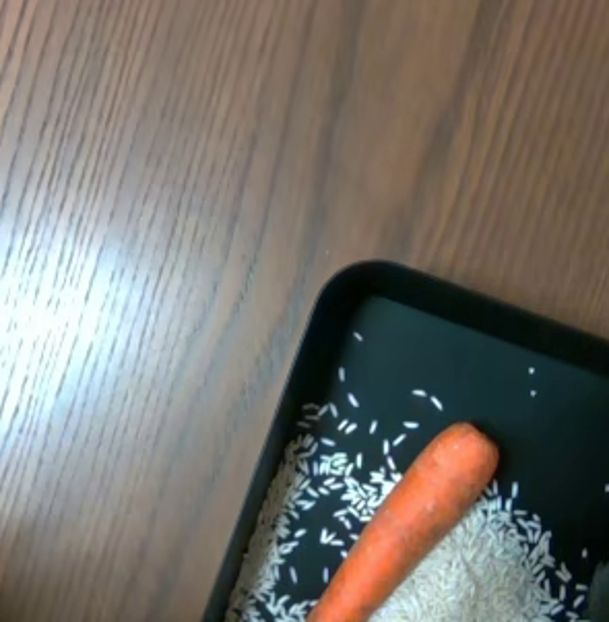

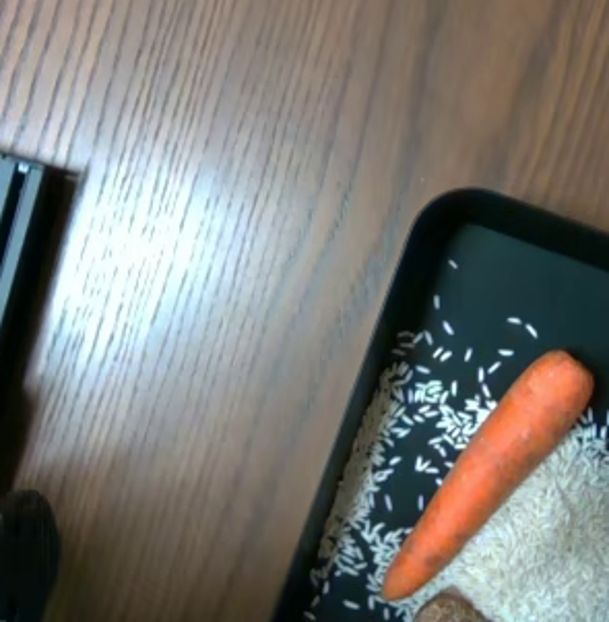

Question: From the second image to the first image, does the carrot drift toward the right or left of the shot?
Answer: left

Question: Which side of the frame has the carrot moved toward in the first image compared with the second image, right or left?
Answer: left

